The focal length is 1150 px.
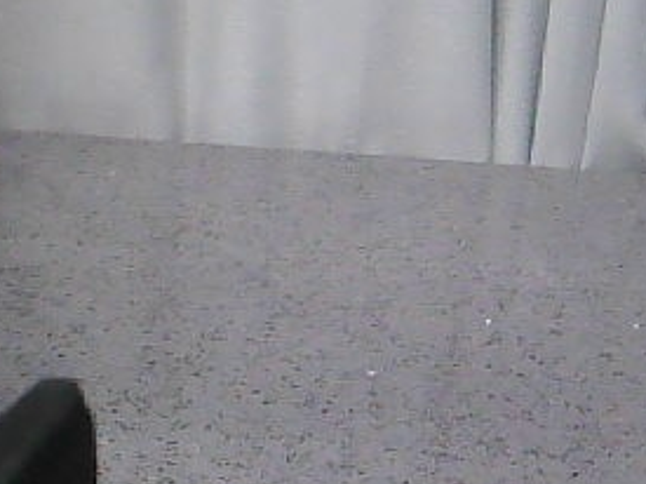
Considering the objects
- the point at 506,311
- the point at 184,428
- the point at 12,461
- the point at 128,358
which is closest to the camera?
the point at 12,461

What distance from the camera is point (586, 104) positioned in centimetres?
70.9

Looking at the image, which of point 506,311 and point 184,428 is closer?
point 184,428

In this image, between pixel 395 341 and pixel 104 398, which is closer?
pixel 104 398

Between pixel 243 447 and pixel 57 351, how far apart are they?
105 millimetres

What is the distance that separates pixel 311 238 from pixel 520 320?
128 mm

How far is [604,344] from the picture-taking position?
538 mm

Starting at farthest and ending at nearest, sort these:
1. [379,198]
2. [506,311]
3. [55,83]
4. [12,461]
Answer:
1. [55,83]
2. [379,198]
3. [506,311]
4. [12,461]

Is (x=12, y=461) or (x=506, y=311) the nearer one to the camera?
(x=12, y=461)

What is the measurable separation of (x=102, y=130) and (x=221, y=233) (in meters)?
0.157

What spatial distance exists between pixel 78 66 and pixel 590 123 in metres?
0.319

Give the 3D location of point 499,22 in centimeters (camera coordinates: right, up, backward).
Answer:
(10.9, 13.6, -70.6)

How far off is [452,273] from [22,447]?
1.656ft

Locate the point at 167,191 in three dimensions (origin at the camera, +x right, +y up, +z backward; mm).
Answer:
(-88, 29, -667)

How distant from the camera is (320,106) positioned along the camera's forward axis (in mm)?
727

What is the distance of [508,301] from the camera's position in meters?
0.570

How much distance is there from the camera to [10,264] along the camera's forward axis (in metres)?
0.581

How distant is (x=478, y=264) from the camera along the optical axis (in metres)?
0.604

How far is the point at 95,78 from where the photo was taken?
720 millimetres

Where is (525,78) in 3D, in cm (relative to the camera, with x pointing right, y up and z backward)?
(12.7, 10.2, -71.4)

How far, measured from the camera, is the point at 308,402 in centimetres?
48.7

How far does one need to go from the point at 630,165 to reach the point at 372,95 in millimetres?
171

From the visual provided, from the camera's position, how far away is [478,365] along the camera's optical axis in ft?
1.698
